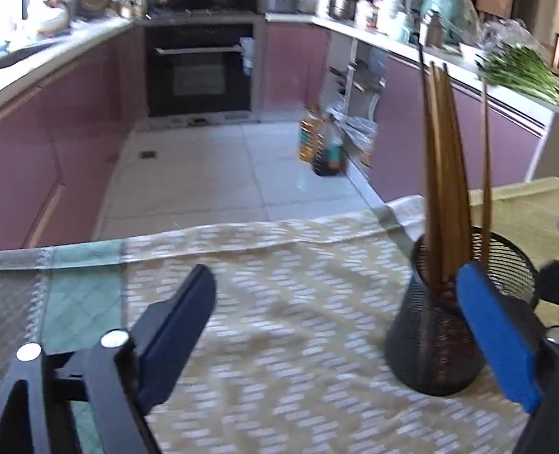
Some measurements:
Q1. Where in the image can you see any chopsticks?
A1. [439, 171]

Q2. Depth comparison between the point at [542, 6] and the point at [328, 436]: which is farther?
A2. The point at [542, 6].

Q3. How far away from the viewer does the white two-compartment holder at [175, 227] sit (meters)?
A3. No white two-compartment holder in view, so I can't say.

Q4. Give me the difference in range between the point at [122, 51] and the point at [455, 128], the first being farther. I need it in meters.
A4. Approx. 1.580 m.

